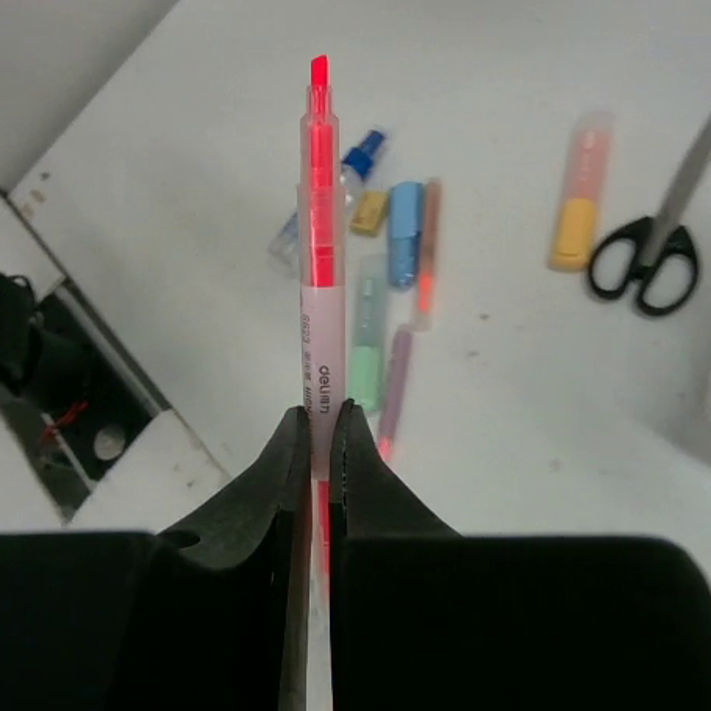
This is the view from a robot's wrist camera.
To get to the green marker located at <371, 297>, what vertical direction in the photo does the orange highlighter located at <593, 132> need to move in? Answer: Down
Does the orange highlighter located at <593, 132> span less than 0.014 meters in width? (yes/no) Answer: No
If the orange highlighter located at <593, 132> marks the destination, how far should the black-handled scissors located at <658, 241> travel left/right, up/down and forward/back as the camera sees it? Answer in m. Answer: Left 0.022 meters; up 0.084 meters; forward 0.048 meters
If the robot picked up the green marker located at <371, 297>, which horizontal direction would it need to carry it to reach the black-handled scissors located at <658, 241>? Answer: Right
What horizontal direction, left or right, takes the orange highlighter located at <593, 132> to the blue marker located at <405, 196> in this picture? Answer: Left
